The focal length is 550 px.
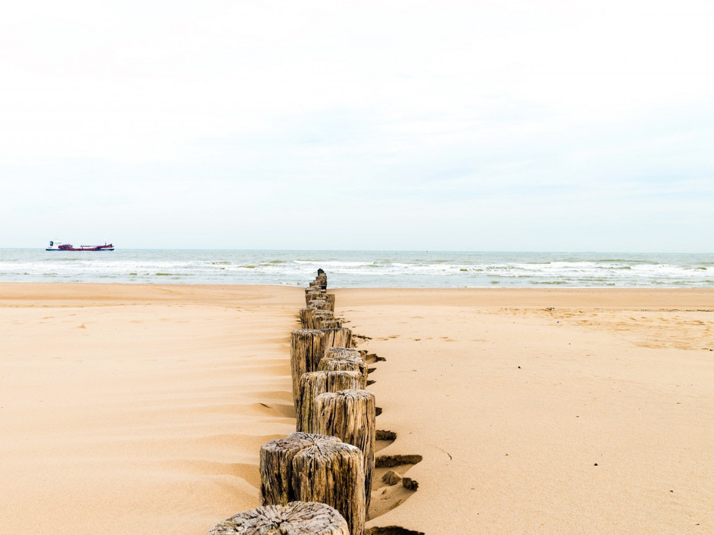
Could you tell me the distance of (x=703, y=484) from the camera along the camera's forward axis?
266cm

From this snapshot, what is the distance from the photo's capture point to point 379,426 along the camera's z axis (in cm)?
365

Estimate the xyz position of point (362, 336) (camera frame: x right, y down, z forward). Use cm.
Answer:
(7, 97, 772)

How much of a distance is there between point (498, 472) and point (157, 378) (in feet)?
10.9

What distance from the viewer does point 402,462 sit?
3121 millimetres

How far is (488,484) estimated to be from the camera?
2676 millimetres

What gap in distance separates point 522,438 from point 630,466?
23.2 inches

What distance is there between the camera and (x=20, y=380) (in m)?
4.73

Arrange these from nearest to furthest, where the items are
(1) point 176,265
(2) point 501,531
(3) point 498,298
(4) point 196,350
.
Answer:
(2) point 501,531 → (4) point 196,350 → (3) point 498,298 → (1) point 176,265

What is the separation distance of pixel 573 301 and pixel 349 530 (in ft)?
48.6

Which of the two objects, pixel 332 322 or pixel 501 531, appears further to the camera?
pixel 332 322

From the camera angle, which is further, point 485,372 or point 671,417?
point 485,372

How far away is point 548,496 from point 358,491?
1250mm

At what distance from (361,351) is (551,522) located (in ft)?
13.5

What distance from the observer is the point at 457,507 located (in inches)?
96.2

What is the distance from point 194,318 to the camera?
9.83 metres

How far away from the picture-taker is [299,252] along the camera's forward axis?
65396 mm

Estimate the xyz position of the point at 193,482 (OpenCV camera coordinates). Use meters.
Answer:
(-0.80, 1.04, 2.62)

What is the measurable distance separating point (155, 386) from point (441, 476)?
2.83 meters

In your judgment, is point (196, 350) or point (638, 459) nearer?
point (638, 459)

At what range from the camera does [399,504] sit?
2.55m

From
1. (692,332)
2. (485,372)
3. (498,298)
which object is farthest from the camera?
(498,298)

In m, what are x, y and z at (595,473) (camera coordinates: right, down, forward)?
(1.15, 1.00, 2.78)
